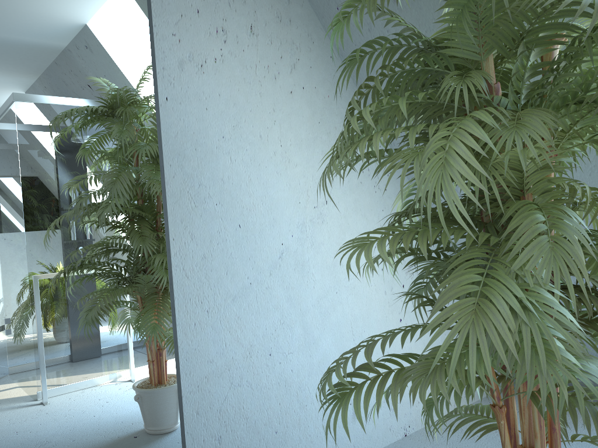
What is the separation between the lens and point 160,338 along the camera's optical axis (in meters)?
1.77

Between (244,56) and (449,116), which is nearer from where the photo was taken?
(449,116)

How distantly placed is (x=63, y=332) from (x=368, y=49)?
1.62 metres

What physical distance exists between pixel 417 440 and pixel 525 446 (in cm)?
136

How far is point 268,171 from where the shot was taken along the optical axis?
2.07 meters

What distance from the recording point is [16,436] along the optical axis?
1.48 metres

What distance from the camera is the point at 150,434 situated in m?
1.73

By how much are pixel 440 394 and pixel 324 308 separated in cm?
101

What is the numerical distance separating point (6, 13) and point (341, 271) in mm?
1543

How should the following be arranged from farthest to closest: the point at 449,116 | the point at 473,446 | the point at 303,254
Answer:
the point at 473,446
the point at 303,254
the point at 449,116

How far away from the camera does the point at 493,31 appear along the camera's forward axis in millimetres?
1060

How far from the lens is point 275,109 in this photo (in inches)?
82.9

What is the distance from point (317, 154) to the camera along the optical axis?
224 cm

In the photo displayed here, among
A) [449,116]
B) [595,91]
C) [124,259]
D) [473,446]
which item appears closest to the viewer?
[595,91]

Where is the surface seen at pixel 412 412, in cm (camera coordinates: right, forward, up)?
(56, 255, -93)

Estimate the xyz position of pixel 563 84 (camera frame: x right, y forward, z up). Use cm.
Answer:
(51, 100, 27)

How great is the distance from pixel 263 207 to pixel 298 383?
28.9 inches

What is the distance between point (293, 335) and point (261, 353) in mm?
166

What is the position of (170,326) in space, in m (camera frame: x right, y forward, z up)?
(-0.44, 1.79, -0.35)

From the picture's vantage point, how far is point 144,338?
5.68ft

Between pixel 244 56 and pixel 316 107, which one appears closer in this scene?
pixel 244 56

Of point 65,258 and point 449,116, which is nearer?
point 449,116

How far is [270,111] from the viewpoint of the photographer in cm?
209
